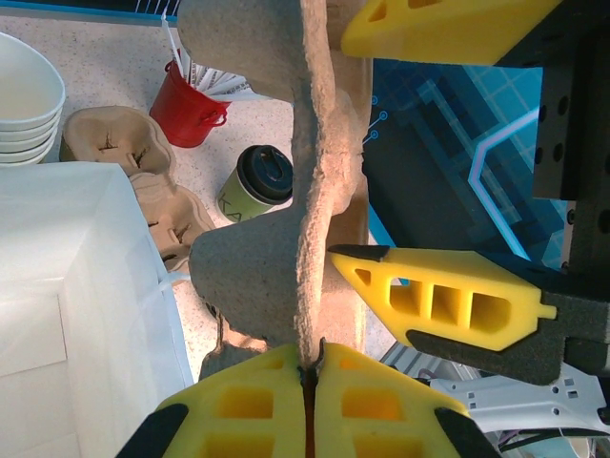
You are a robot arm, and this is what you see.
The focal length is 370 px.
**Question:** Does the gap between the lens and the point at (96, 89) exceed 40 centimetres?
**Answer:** yes

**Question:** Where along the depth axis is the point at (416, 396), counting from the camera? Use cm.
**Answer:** Its depth is about 6.5 centimetres.

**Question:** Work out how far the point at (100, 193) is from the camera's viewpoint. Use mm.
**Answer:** I'd estimate 204 millimetres.

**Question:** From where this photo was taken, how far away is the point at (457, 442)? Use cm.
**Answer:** Estimated at 5.3 centimetres.

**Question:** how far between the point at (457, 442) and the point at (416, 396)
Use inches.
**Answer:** Around 0.5 inches.

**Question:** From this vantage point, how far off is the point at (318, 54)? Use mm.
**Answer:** I'd say 75 millimetres.

